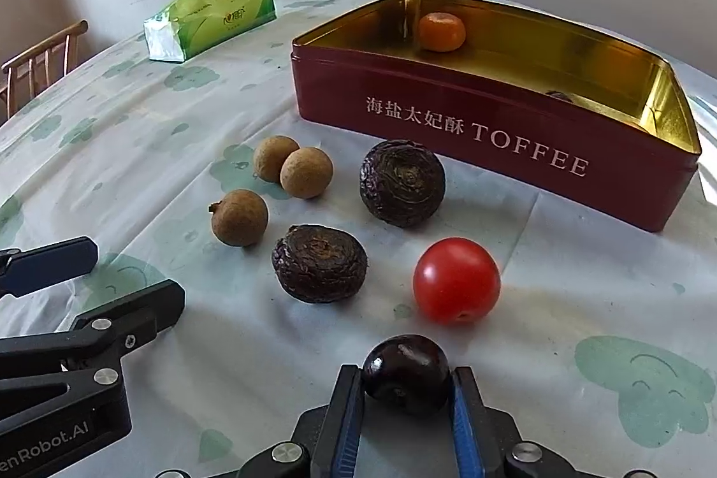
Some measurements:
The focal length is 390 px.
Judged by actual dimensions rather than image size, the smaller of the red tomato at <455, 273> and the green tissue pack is the red tomato.
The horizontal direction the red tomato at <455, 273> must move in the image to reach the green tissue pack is left.
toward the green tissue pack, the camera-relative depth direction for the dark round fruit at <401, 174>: farther
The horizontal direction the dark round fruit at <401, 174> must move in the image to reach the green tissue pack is left.
